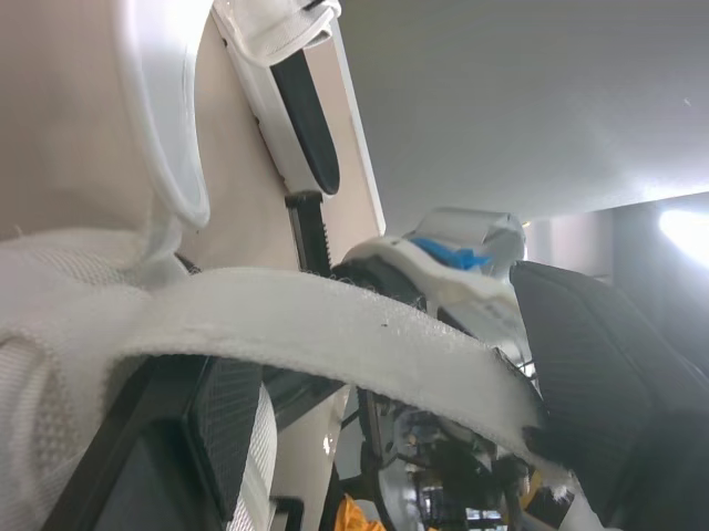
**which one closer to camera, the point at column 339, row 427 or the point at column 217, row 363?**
From the camera's viewpoint, the closer of the point at column 339, row 427 and the point at column 217, row 363 is the point at column 217, row 363.

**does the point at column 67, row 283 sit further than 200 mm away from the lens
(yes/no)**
no

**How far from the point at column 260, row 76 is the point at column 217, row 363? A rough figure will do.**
The Euclidean distance from the point at column 217, row 363 to the point at column 260, row 76 measures 271 mm.

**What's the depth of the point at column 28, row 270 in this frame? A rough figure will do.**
By my estimate, the point at column 28, row 270 is 84 mm from the camera.

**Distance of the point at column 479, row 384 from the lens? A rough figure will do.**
The camera sees the point at column 479, row 384 at a depth of 74 mm.

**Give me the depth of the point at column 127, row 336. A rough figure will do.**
Seen from the camera, the point at column 127, row 336 lies at a depth of 68 mm.

